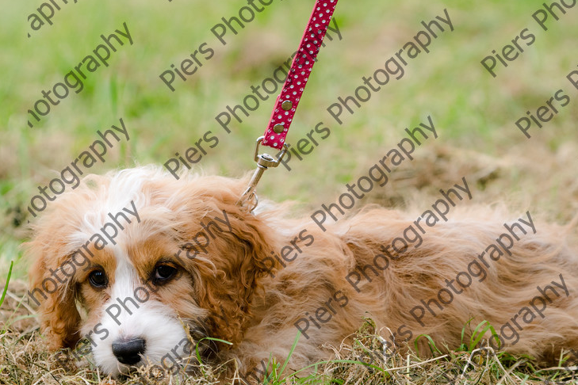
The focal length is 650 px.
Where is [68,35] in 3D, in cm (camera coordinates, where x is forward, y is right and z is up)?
(964, -324, 232)

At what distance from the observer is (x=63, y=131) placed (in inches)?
303

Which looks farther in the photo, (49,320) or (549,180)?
(549,180)

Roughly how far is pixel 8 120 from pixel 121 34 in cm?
249

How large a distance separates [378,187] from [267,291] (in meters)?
2.93

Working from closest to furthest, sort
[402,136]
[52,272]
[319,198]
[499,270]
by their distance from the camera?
1. [52,272]
2. [499,270]
3. [319,198]
4. [402,136]

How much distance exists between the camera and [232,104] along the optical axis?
8602 millimetres

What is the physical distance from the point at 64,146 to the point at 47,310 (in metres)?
3.87

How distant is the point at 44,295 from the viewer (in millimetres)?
3681

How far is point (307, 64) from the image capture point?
379cm

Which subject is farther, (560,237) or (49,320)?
(560,237)

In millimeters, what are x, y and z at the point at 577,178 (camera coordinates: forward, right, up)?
(6136, 2757, 133)

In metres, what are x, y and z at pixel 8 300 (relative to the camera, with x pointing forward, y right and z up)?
(4.70, -2.01, -0.77)

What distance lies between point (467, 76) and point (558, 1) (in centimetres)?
319

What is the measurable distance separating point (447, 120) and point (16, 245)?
4.88 meters

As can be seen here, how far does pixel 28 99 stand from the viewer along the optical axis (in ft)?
27.7

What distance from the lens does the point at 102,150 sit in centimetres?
705

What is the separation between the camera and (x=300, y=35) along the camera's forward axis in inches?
418

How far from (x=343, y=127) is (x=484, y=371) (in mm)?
4861

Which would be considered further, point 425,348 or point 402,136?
point 402,136

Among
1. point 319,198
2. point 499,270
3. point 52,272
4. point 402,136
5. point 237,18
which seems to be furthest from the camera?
point 237,18

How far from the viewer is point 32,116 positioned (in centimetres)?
801

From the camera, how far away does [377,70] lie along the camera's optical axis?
9.61 meters
